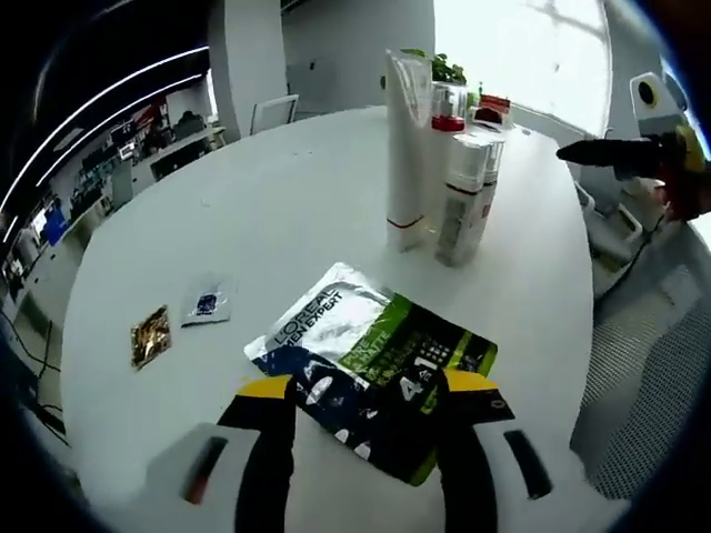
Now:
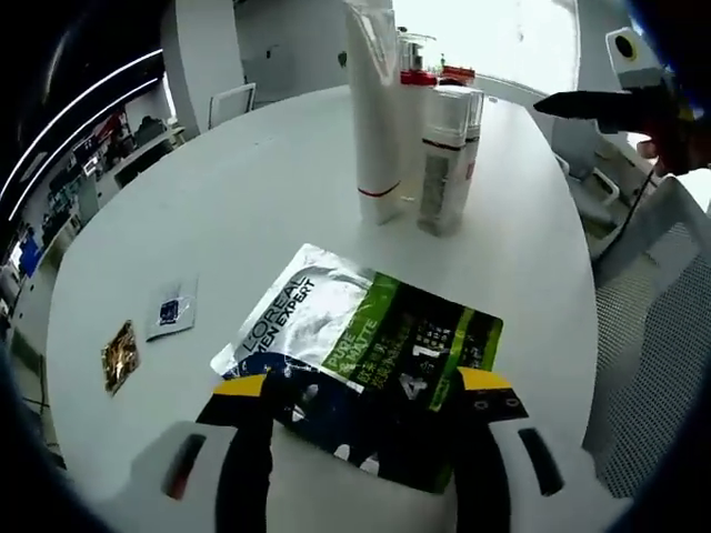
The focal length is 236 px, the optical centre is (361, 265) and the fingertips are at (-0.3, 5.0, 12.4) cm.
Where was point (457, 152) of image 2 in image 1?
[473, 196]
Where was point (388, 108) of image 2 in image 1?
[418, 150]
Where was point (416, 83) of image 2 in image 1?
[444, 130]
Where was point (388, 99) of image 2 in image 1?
[419, 142]
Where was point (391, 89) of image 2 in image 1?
[422, 133]
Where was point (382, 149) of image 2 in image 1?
[410, 187]
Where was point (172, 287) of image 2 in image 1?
[211, 283]
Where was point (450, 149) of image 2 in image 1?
[468, 193]
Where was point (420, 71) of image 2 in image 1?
[450, 118]
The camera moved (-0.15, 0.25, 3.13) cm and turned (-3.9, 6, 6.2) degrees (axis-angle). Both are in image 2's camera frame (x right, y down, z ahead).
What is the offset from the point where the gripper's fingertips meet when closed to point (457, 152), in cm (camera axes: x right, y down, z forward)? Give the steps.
Match in image 1: (473, 196)
Lens distortion: large, but it mostly cancels out here
Without the rotation = (473, 196) rotated by (3.9, -6, -6.2) degrees = (438, 171)
Parallax in x = 438 - 457 = -19 px
Pixels from centre = 438 - 361 = 77 px
Depth = (focal length * move right - pixels from centre * move ahead) / parallax = (236 * (-0.15) - 77 * 3.13) / (-19) = (-35.4 - 241.01) / (-19) = -276.41 / (-19) = 14.5 cm
Right of the camera: about 6.9 cm
Down from the camera: about -8.1 cm
From the fingertips = (right, down, depth) - fingertips = (6.9, -8.1, 14.5) - (-0.3, 5.0, 12.4) = (7.2, -13.1, 2.1) cm
Between the fingers? no
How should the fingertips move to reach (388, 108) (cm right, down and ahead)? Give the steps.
Match in image 1: (418, 150)
Lens distortion: too large to triangulate
Depth: about 13.7 cm
Right of the camera: about 1.9 cm
Down from the camera: about -11.0 cm
From the fingertips = (right, down, depth) - fingertips = (1.9, -11.0, 13.7) - (-0.3, 5.0, 12.4) = (2.2, -16.0, 1.3) cm
Between the fingers? no
